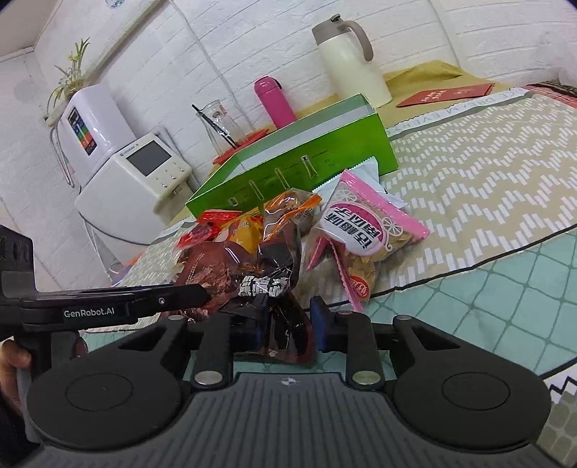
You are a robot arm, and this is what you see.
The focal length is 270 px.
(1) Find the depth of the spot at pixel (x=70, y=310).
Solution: ~11.5 centimeters
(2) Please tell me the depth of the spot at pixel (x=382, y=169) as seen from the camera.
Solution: ~28.2 centimeters
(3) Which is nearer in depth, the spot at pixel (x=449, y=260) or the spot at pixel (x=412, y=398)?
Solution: the spot at pixel (x=412, y=398)
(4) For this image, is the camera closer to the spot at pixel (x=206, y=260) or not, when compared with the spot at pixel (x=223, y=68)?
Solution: yes
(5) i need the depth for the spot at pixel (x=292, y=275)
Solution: ~15.1 centimeters
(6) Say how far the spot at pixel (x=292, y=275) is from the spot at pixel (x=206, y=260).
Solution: ~12.0 centimeters
